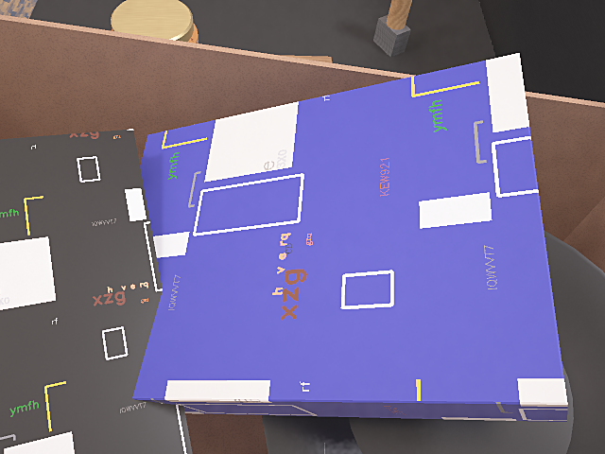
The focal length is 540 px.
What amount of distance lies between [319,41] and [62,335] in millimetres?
583

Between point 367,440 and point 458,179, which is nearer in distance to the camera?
point 458,179

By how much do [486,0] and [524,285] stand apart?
2.713 feet

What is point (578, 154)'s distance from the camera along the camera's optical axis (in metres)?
0.45

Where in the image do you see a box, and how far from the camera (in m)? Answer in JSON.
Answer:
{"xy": [356, 257], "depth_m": 0.292}

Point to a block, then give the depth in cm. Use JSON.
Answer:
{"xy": [390, 38], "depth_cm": 74.3}

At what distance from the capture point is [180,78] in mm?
430

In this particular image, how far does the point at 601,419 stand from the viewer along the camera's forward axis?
323 millimetres

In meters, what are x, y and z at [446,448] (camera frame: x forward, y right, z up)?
(0.328, 0.087, -0.135)

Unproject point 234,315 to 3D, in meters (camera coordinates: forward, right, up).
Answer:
(0.307, -0.038, -0.050)

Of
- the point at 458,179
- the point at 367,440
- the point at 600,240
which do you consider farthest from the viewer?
the point at 600,240

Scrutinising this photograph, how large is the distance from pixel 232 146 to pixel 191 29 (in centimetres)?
24.2

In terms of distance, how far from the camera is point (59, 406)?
0.30 meters

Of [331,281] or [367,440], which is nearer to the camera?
[331,281]

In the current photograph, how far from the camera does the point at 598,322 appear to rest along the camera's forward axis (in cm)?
34.0

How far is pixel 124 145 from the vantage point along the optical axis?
14.33 inches

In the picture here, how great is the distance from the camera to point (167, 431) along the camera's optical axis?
0.31m

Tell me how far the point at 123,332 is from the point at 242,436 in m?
0.19

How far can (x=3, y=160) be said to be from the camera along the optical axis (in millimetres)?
338
